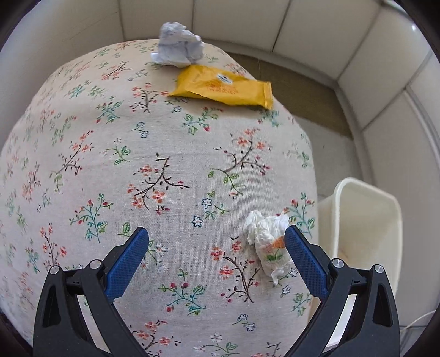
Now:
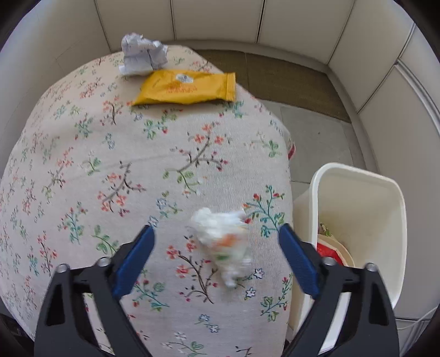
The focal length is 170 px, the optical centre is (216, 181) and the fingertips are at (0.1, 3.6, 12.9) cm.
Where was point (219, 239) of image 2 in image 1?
[273, 240]
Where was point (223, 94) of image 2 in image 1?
[262, 101]
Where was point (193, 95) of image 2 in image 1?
[236, 98]
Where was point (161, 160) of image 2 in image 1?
[204, 158]
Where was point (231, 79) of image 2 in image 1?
[268, 88]
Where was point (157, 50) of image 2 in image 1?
[195, 44]
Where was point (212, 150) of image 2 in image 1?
[255, 155]
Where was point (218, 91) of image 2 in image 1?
[258, 98]
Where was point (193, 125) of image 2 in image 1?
[236, 128]
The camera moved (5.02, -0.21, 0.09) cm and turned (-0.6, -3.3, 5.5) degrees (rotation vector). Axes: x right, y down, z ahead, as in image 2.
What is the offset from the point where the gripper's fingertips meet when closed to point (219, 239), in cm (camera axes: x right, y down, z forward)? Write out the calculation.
In image 1: (273, 240)
Lens distortion: too large to triangulate
Estimated depth ≈ 11.0 cm
Right of the camera = (x - centre x) * depth / focal length = (219 - 216) * 11.0 / 170 = 0.2 cm
Down from the camera = (y - centre y) * depth / focal length = (239 - 181) * 11.0 / 170 = 3.8 cm
From the fingertips = (right, down, depth) - fingertips = (0.2, 3.8, 11.0) - (0.1, 3.6, 12.9) = (0.1, 0.2, -1.9) cm
Between the fingers? yes
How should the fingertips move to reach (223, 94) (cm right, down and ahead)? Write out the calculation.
In image 1: (262, 101)
Lens distortion: too large to triangulate
Estimated depth ≈ 18.7 cm
Right of the camera ≈ 0.8 cm
Down from the camera ≈ -10.6 cm
From the fingertips = (right, down, depth) - fingertips = (0.8, -10.6, 18.7) - (0.1, 3.6, 12.9) = (0.7, -14.2, 5.8) cm
Between the fingers? no
